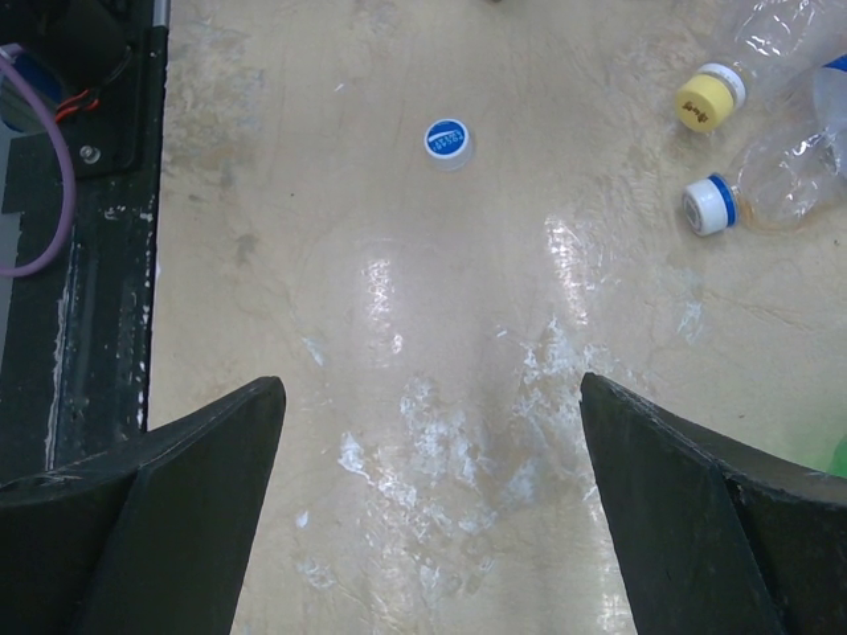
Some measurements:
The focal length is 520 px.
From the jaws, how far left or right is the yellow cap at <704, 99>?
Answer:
14.6 cm to the right
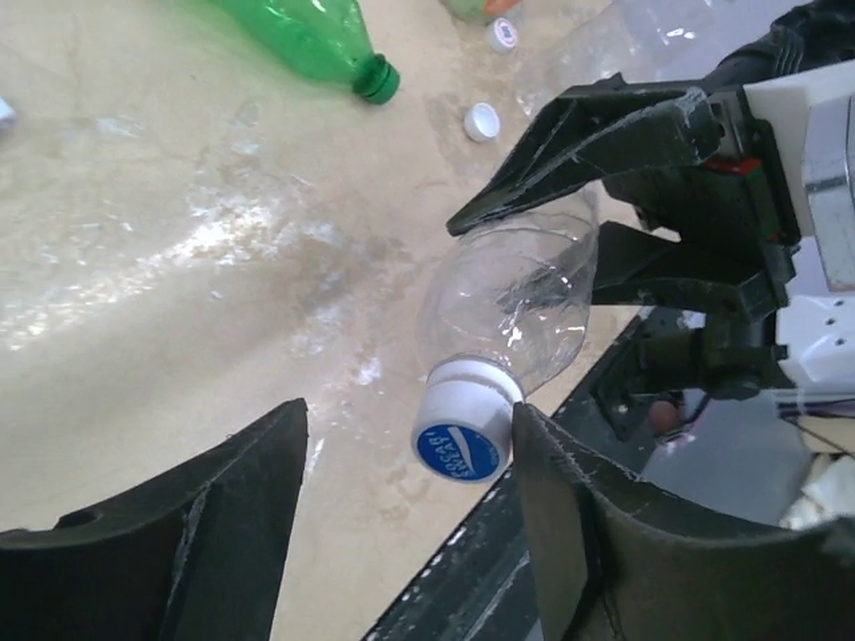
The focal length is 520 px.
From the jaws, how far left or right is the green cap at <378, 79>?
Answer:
3.1 cm to the left
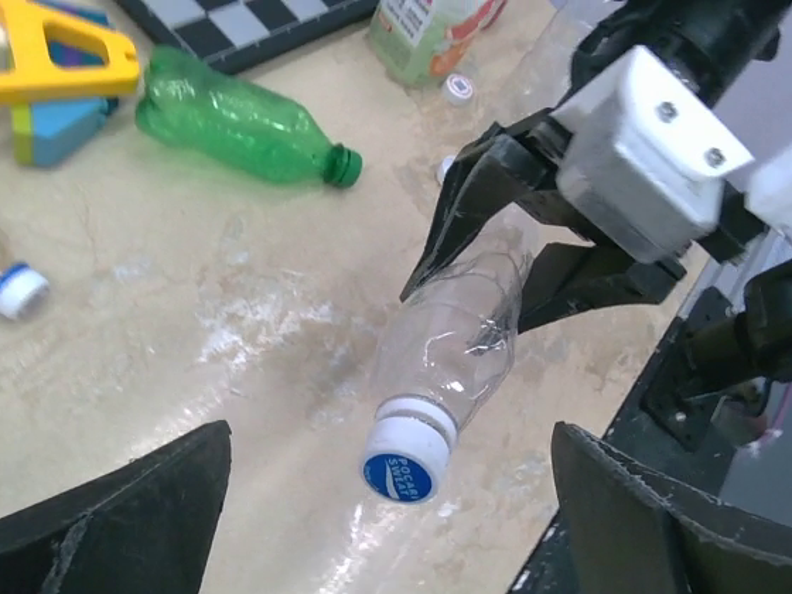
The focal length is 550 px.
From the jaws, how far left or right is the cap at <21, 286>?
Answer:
21.5 cm to the left
